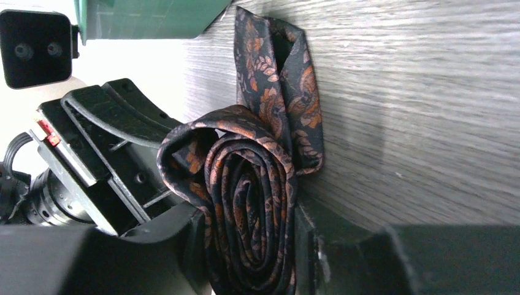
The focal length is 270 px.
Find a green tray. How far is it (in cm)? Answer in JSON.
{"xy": [111, 18], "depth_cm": 14.8}
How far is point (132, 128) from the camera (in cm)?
14.8
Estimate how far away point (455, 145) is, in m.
0.08
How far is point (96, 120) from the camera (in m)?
0.14
